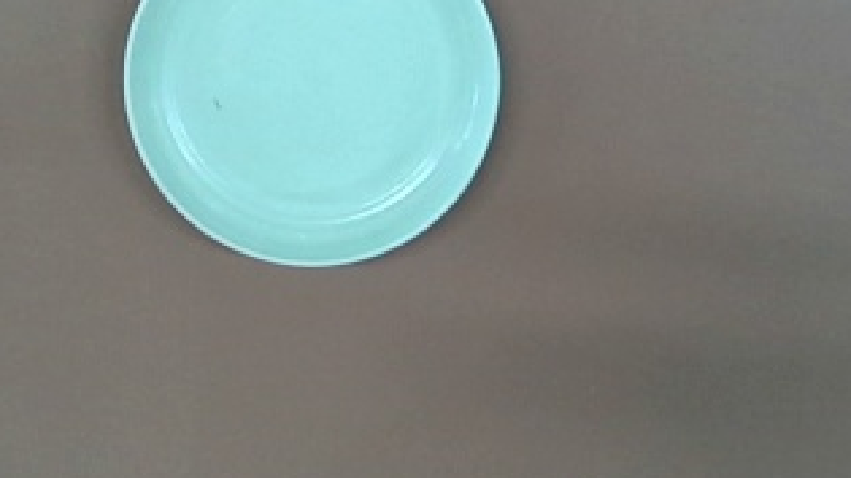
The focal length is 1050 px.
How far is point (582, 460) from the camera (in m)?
0.620
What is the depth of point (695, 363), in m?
0.608
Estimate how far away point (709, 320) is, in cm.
60.3
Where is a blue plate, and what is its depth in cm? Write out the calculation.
Location: (314, 74)
Edges: (125, 81), (498, 81)
Apparent size = 498 − 125 = 373 px
Real size ≈ 19.8 cm
Distance = focal length × real size ÷ apparent size = 1050 × 19.8 ÷ 373 = 55.7 cm
